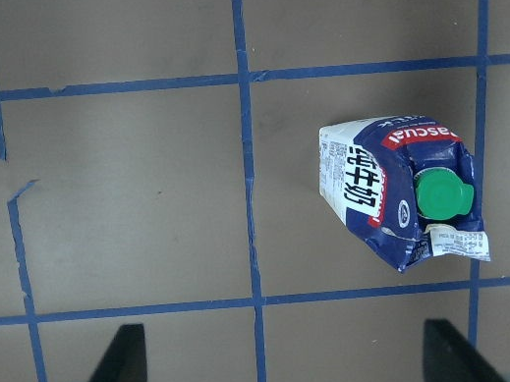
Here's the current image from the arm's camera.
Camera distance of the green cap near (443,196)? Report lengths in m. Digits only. 0.279
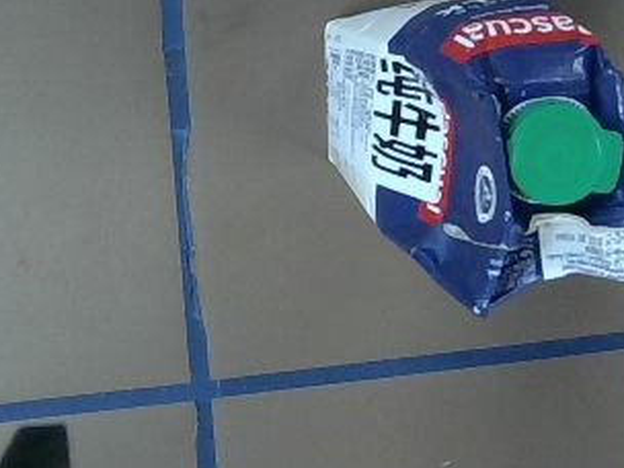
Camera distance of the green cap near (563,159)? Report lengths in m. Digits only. 0.284
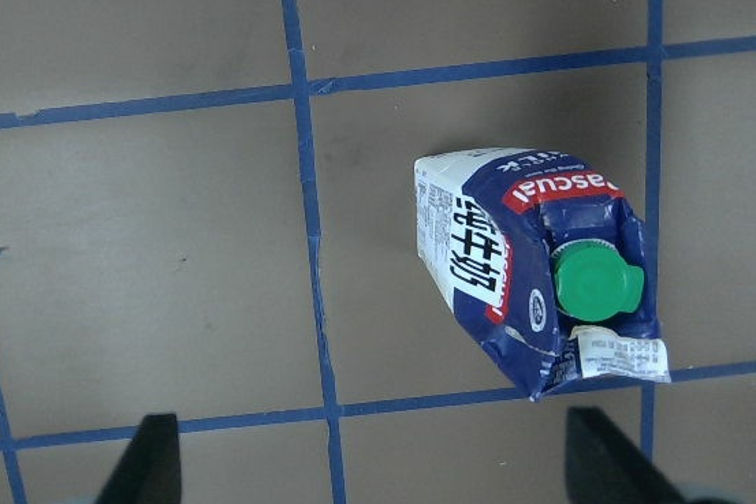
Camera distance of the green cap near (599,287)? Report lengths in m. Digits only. 0.254
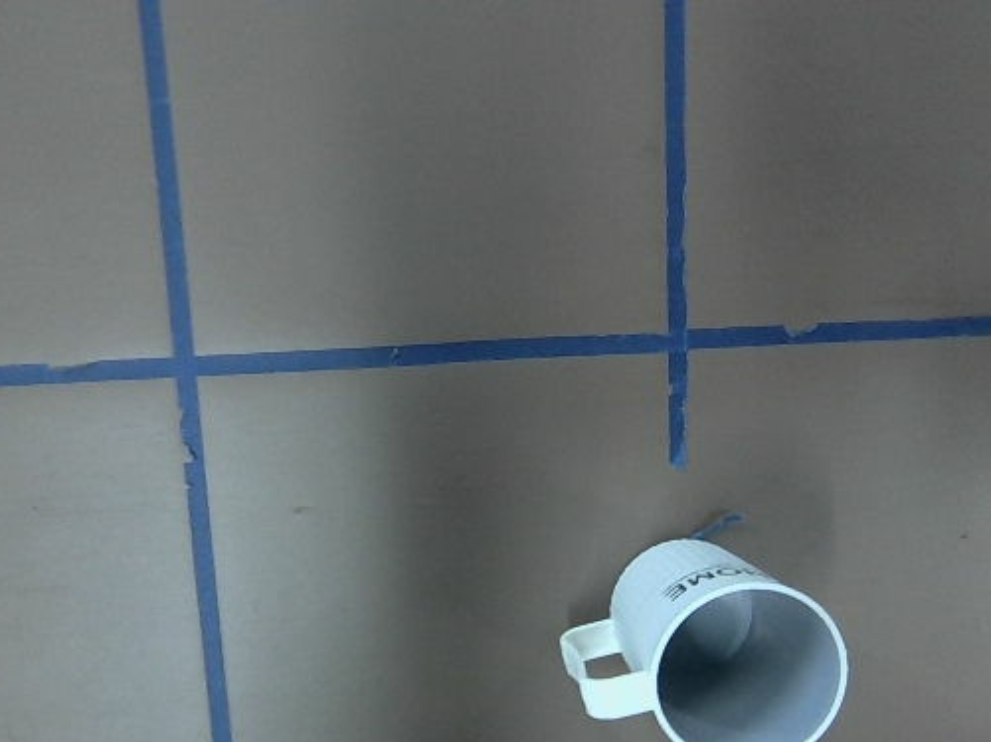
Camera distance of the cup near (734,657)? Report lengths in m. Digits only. 0.470
